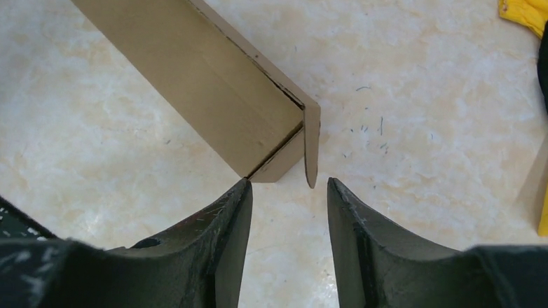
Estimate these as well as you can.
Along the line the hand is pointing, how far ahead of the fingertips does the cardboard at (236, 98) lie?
Still 2.8 inches.
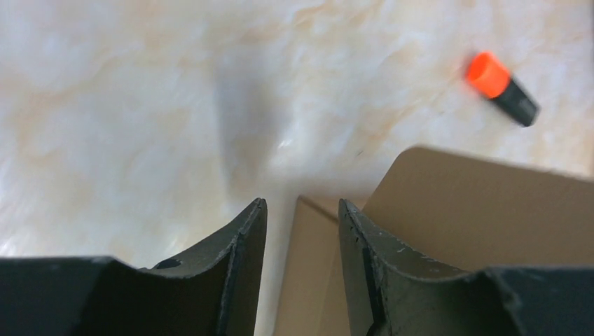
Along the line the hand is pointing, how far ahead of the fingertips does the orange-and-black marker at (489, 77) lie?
Still 5.2 inches.
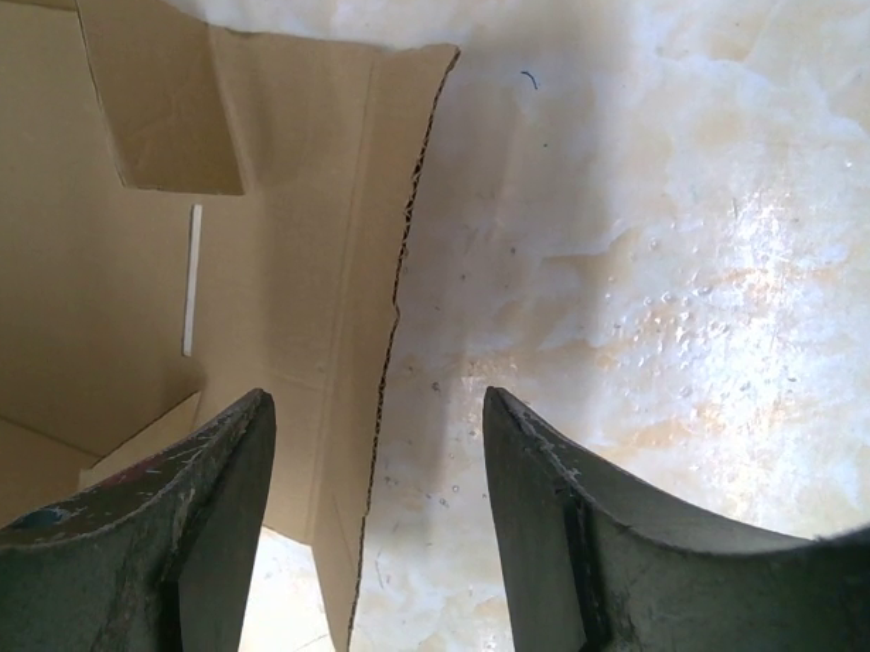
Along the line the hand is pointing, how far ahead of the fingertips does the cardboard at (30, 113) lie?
Still 5.3 inches.
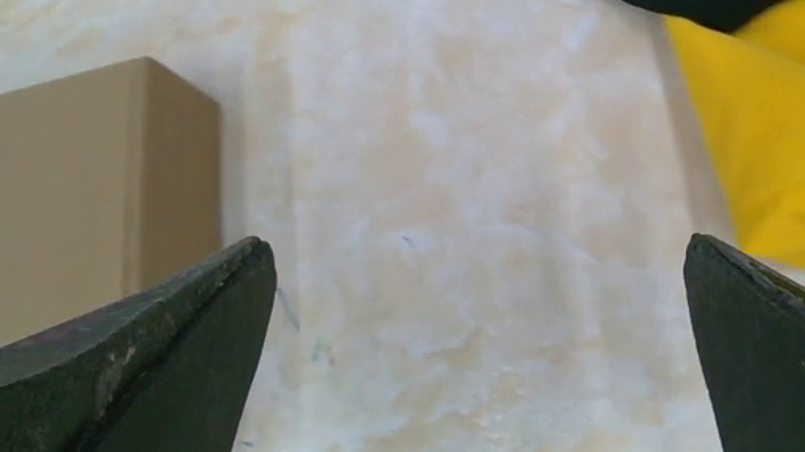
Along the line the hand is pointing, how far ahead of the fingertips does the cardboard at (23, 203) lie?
Still 3.9 inches.
